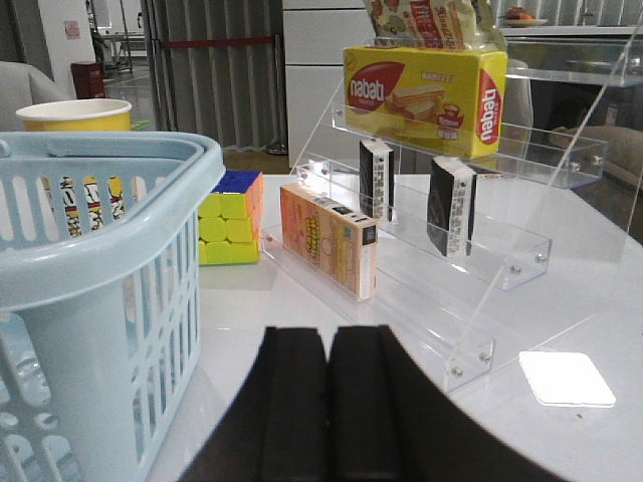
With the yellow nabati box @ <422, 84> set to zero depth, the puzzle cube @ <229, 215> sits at 7.9 centimeters.
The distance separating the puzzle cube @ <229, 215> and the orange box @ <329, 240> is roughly 12.0 centimeters.
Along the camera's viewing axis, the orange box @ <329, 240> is 51.2 centimeters out.
